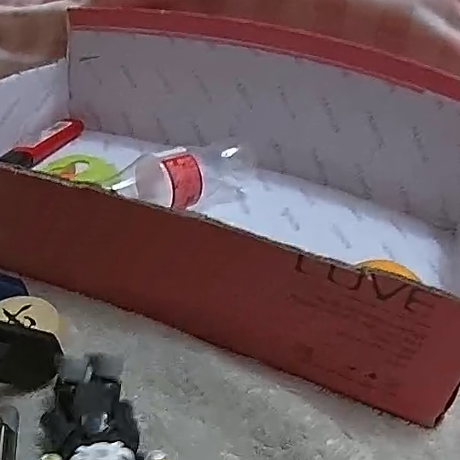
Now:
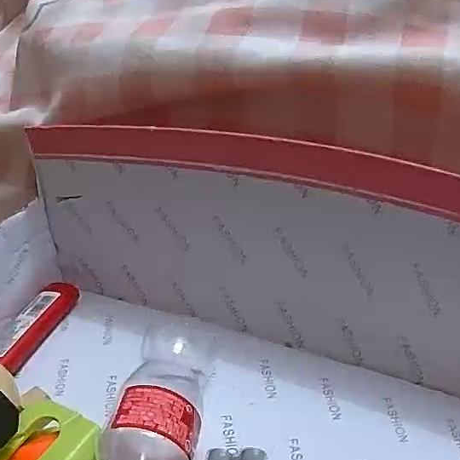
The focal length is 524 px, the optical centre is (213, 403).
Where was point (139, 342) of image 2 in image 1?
[129, 152]
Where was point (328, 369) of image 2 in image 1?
[262, 172]
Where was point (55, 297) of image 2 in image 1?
[68, 124]
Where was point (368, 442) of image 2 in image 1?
[289, 203]
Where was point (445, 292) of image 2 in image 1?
[342, 117]
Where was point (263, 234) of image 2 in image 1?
[226, 81]
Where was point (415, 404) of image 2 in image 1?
[321, 192]
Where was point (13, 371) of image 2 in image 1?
[37, 159]
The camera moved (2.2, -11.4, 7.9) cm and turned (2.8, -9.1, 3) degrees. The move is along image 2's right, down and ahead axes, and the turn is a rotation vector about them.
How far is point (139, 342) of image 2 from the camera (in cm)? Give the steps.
In image 1: (129, 152)
Lens distortion: too large to triangulate
Estimated depth ≈ 23.4 cm
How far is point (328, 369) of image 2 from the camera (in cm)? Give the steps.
In image 1: (262, 172)
Lens distortion: too large to triangulate
Estimated depth ≈ 21.5 cm
